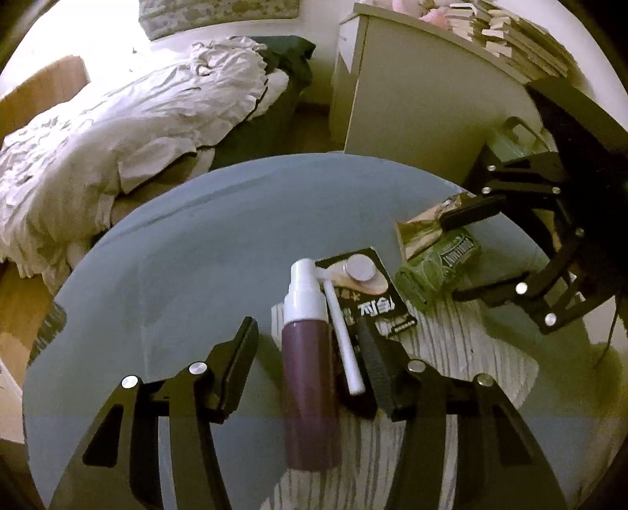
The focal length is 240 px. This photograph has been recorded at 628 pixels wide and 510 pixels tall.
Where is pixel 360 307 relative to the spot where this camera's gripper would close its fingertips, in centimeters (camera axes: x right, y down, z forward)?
(3.1, -0.8, 0.9)

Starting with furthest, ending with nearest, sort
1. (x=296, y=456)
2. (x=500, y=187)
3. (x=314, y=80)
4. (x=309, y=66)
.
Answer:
(x=314, y=80), (x=309, y=66), (x=500, y=187), (x=296, y=456)

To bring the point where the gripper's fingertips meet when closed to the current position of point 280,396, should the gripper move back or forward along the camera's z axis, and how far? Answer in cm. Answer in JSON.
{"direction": "back", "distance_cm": 2.3}

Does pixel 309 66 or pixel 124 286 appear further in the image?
pixel 309 66

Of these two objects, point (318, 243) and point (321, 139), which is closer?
point (318, 243)

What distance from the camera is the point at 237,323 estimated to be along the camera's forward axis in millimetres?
125

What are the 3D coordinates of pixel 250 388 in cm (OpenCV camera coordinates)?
(-3.0, 6.4, 10.7)

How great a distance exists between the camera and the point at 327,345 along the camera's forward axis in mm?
102

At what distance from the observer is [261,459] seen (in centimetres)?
8.7

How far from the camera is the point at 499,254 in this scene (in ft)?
0.58

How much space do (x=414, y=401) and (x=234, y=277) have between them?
0.12 metres

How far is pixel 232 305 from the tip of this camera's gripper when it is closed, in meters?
0.04

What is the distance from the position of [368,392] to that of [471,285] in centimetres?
11.8

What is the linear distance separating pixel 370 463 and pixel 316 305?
0.09m

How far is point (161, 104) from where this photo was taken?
0.45m

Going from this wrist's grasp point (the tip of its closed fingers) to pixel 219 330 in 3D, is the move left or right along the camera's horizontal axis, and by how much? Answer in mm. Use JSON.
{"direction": "left", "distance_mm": 48}

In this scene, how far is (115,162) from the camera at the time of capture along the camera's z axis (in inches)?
9.49

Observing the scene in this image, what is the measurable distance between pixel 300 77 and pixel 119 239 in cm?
135.6

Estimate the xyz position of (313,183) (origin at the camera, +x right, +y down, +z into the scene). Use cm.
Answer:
(0.4, -6.4, 19.2)

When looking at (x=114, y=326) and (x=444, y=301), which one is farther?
(x=444, y=301)

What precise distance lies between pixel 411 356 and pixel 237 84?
2.675ft

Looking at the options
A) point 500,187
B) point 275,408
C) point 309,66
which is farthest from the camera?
point 309,66

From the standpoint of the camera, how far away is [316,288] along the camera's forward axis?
122mm

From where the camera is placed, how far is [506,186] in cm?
13.2

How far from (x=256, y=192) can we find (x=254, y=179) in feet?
0.05

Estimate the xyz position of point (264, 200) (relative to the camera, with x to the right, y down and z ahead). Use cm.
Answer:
(-3.3, -4.6, 17.5)

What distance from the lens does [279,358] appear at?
11.8 cm
